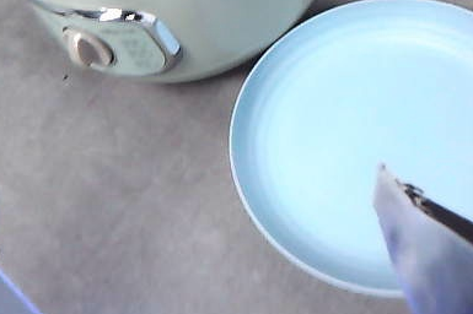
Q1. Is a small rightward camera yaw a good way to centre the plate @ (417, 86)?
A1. Yes.

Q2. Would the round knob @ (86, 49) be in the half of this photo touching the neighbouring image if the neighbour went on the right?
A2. No.

